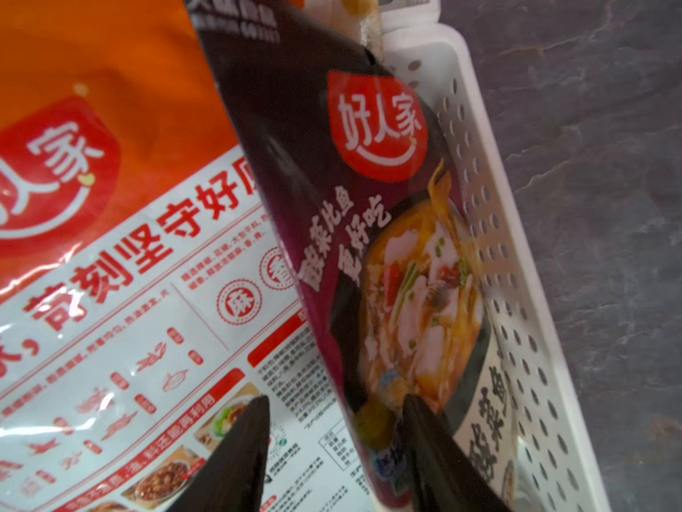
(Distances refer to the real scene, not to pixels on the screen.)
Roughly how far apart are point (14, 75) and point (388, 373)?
12.3 cm

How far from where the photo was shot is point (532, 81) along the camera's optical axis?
22.3 centimetres

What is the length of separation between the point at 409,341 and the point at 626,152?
0.236 meters

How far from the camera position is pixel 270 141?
65 mm

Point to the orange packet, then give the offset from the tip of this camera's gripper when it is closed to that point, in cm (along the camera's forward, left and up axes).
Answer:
(39, 65), offset (-2.6, 7.5, 9.4)

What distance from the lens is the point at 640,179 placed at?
8.23 inches

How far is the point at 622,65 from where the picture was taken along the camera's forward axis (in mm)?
215

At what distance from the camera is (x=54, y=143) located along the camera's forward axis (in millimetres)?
72

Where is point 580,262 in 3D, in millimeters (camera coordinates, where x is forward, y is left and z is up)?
(211, -171, -4)

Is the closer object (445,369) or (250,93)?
(250,93)

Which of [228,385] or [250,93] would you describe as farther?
[228,385]

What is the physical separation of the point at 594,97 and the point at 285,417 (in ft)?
0.944

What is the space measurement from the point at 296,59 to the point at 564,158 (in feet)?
0.745

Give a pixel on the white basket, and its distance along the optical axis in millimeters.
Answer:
(481, 178), 157 millimeters

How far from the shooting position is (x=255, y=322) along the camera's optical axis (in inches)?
3.88

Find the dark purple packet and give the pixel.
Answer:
[348, 221]

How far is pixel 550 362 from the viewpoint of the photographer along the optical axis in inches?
5.34

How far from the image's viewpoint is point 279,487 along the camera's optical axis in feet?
0.384

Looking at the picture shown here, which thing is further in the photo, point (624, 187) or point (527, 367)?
point (624, 187)

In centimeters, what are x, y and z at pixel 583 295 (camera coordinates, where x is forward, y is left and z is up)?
(21.0, -17.2, -2.6)
